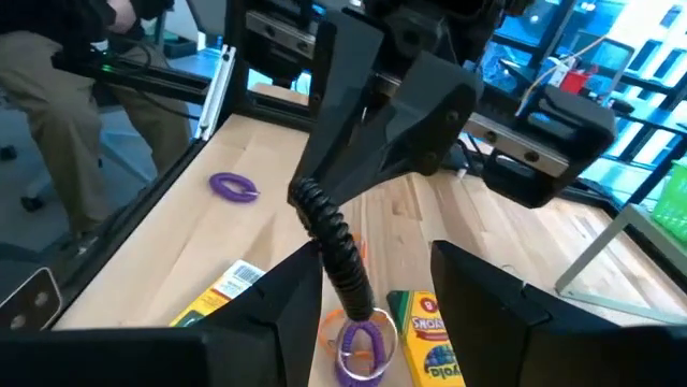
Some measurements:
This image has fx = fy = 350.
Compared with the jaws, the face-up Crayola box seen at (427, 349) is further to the right in the image.
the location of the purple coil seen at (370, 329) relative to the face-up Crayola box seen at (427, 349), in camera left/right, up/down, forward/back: 49 mm left, 20 mm up and 5 mm back
